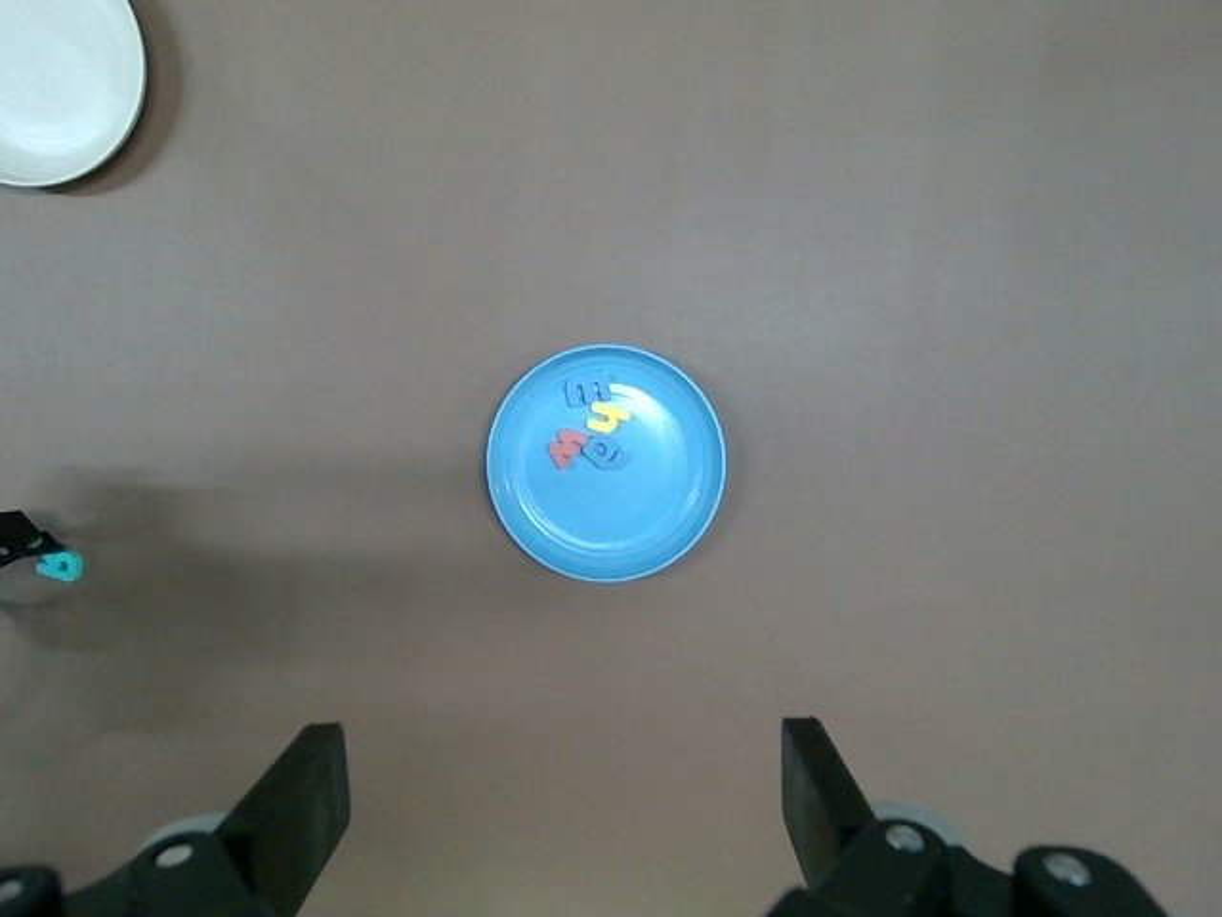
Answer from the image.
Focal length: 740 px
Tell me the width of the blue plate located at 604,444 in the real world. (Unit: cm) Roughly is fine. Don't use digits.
Twenty centimetres
